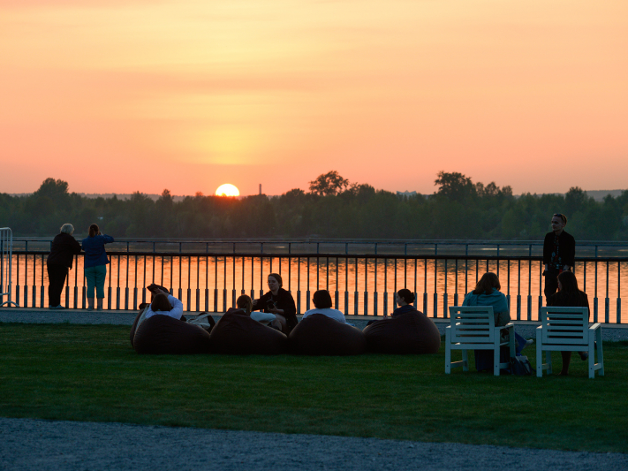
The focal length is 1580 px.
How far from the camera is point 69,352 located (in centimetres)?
1781

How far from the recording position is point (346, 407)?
1192 centimetres

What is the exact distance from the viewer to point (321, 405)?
39.7ft

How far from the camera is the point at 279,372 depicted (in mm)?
15117

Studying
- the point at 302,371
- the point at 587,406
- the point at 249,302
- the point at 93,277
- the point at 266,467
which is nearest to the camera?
the point at 266,467

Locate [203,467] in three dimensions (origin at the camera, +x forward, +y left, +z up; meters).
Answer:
(8.77, 0.61, -1.28)

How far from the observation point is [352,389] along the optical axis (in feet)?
44.0

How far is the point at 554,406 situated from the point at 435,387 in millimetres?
1795

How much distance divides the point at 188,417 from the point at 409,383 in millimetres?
3337

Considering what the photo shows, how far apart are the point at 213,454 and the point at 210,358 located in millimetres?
7776

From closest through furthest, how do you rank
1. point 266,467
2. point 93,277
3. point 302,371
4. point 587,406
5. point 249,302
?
point 266,467, point 587,406, point 302,371, point 249,302, point 93,277

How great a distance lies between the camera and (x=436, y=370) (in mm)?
15624

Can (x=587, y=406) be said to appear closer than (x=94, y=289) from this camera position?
Yes

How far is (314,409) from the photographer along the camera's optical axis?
464 inches

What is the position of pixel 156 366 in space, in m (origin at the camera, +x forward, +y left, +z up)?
(15.80, 1.57, -1.30)

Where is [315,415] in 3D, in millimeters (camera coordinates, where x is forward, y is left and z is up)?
(11367, -13, -1293)

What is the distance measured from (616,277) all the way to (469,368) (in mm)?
61215

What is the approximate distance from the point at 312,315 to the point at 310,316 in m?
0.02

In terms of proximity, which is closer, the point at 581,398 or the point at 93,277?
the point at 581,398

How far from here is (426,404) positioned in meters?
12.2

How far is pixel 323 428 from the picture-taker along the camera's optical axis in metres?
10.6

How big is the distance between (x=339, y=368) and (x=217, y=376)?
5.27ft

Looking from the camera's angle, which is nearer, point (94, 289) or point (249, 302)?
point (249, 302)
